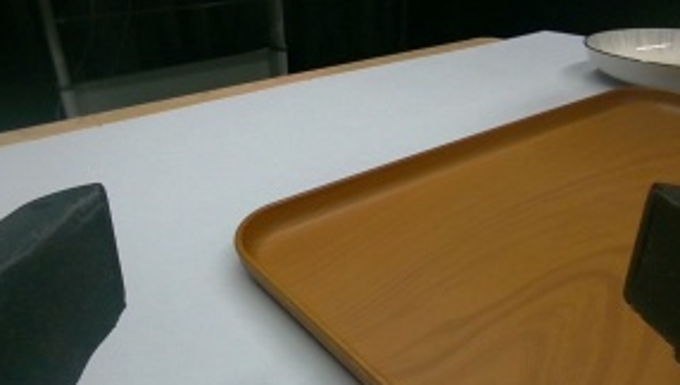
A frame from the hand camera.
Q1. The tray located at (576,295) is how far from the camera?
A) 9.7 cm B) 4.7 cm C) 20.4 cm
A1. C) 20.4 cm

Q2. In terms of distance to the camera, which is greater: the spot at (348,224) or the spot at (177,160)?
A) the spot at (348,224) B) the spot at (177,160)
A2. B) the spot at (177,160)

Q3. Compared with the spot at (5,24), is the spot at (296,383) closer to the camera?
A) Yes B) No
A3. A) Yes

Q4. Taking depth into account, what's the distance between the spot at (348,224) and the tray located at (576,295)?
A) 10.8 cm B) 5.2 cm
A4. A) 10.8 cm

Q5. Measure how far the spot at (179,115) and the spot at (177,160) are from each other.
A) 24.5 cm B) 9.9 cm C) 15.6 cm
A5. B) 9.9 cm

